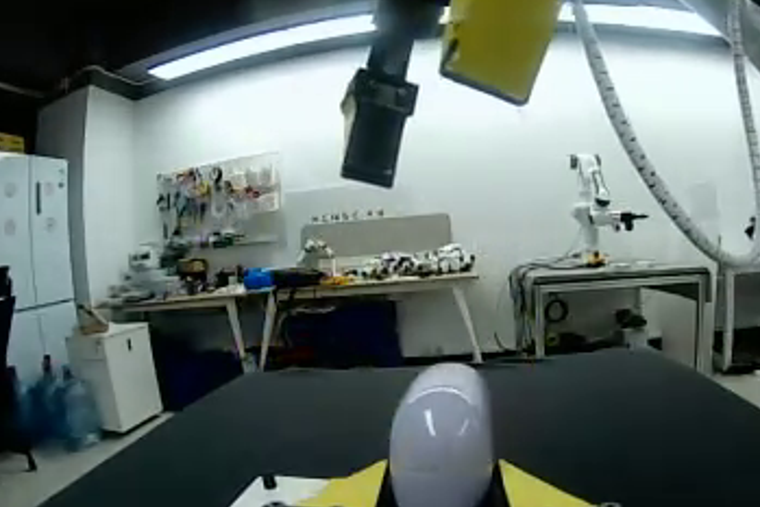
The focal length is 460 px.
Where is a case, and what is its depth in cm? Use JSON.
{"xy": [440, 451], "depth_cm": 9.2}
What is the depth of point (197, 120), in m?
3.135
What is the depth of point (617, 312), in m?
3.060
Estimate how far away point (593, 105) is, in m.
3.005
